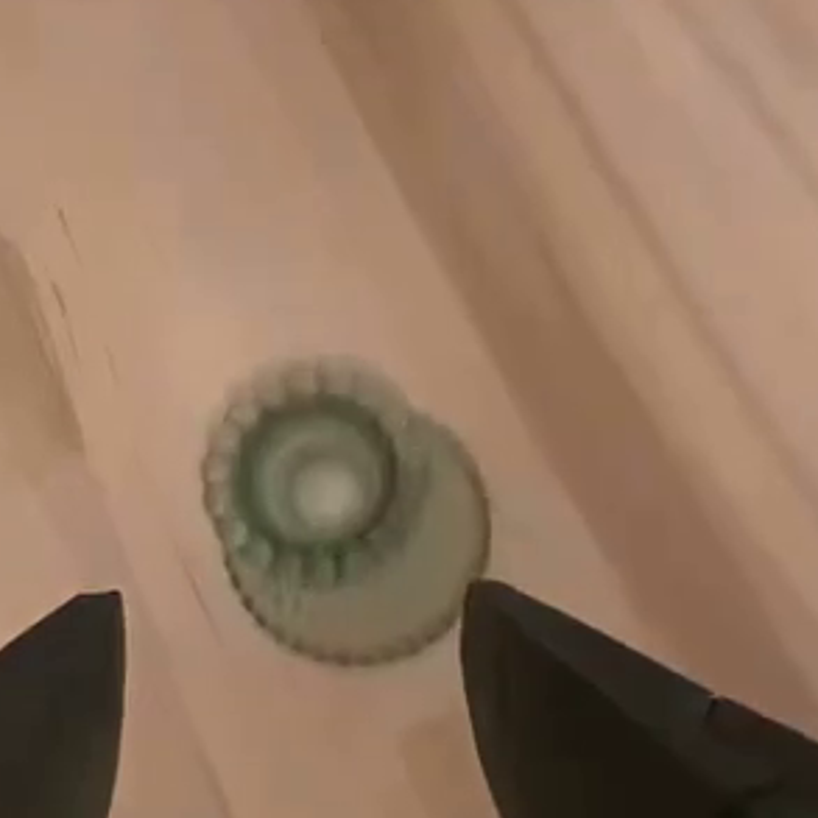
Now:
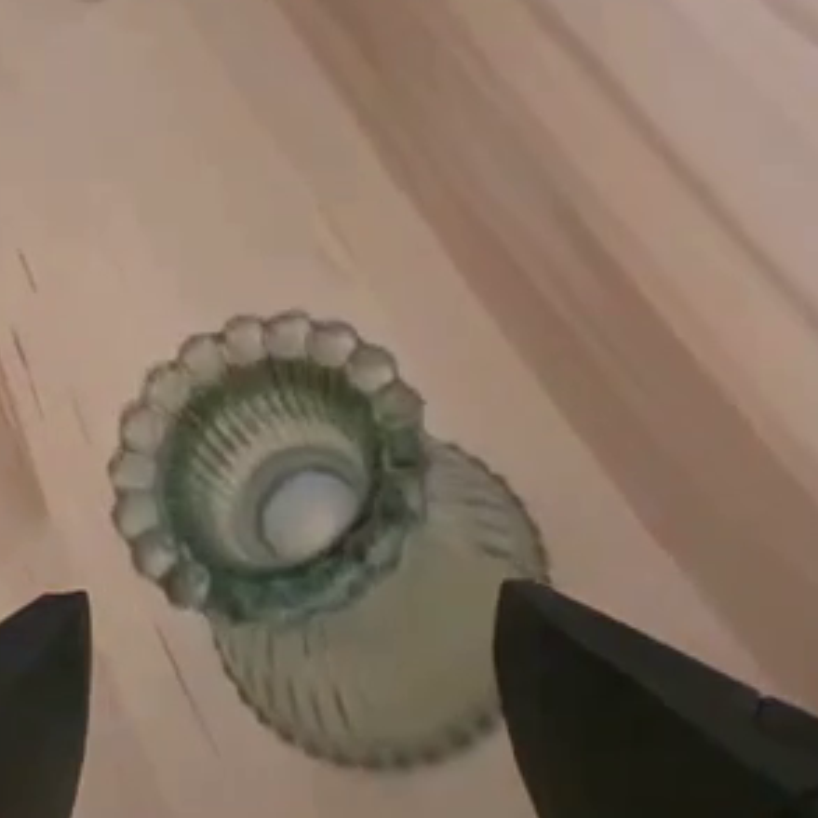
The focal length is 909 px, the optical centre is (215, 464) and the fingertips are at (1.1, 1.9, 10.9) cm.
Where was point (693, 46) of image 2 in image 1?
[658, 99]
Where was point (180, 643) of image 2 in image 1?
[195, 559]
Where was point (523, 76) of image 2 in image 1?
[513, 107]
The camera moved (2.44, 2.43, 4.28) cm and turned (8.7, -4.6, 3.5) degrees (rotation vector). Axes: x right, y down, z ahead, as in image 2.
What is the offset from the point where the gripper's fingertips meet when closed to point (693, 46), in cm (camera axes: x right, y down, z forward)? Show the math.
Match in image 1: (658, 99)
Lens distortion: small
Corrected for the turn = (658, 99) rotated by (-8.7, 4.6, -3.5) degrees = (708, 212)
Shift in y = 212 - 46 = 166 px
Pixels from centre = 212 - 464 = -252 px
Depth = (focal length * move down - pixels from centre * move ahead) / shift = (909 * 2.43 - (-252) * 4.28) / 166 = (2208.87 - (-1078.56)) / 166 = 3287.43 / 166 = 19.8 cm
Right of the camera ~ 10.6 cm
Down from the camera ~ -9.2 cm
Offset = (right, down, depth) - fingertips = (10.6, -9.2, 19.8) - (1.1, 1.9, 10.9) = (9.5, -11.1, 8.9) cm
Would closing now pinch that exact spot? no
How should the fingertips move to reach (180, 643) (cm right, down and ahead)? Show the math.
Match in image 1: (195, 559)
Lens distortion: small
Corrected for the turn = (195, 559) rotated by (-8.7, 4.6, -3.5) degrees = (279, 701)
Shift in x = 279 - 180 = 99 px
Pixels from centre = 279 - 215 = 64 px
Depth = (focal length * move right - pixels from centre * move ahead) / shift = (909 * 2.44 - 64 * 4.28) / 99 = (2217.96 - 273.92) / 99 = 1944.04 / 99 = 19.6 cm
Right of the camera = (x - centre x) * depth / focal length = (180 - 215) * 19.6 / 909 = -0.8 cm
Down from the camera = (y - centre y) * depth / focal length = (643 - 464) * 19.6 / 909 = 3.9 cm
Offset = (right, down, depth) - fingertips = (-0.8, 3.9, 19.6) - (1.1, 1.9, 10.9) = (-1.9, 2.0, 8.7) cm
Would closing now pinch that exact spot? no
